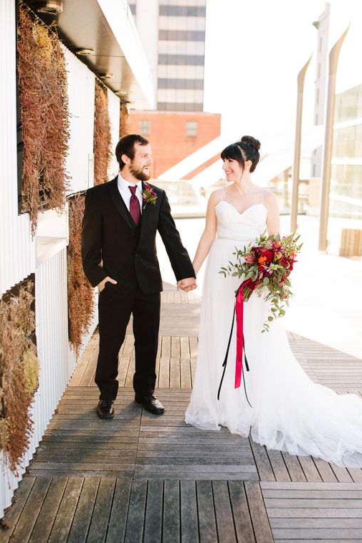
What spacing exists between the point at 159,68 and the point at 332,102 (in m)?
47.8

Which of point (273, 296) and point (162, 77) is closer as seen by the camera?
point (273, 296)

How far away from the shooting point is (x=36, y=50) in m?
3.39

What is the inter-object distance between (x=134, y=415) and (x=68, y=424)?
0.45m

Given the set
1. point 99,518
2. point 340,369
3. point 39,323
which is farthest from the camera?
point 340,369

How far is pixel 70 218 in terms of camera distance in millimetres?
4819

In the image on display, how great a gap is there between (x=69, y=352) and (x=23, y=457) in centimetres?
162

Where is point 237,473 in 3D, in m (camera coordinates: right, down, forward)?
(0.31, 1.12, 3.38)

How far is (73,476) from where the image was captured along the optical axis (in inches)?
130

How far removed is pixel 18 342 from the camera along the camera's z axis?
10.0 feet

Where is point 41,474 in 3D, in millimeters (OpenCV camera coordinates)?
(-755, 1103, 3329)

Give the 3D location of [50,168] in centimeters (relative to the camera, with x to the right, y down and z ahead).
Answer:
(-83, -65, 383)

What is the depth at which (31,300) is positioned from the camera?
3339 millimetres

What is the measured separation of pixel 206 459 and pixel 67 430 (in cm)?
95

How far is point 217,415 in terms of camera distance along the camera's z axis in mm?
4044

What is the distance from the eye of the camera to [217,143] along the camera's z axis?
1538 inches

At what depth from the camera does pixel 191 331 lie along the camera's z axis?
6.36m

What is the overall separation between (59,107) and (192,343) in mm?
2841

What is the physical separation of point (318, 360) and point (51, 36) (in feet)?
11.4

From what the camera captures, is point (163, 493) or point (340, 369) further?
point (340, 369)

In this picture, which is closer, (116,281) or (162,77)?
(116,281)

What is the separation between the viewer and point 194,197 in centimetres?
2078

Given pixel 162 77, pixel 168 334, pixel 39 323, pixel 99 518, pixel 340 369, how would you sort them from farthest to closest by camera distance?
pixel 162 77 → pixel 168 334 → pixel 340 369 → pixel 39 323 → pixel 99 518
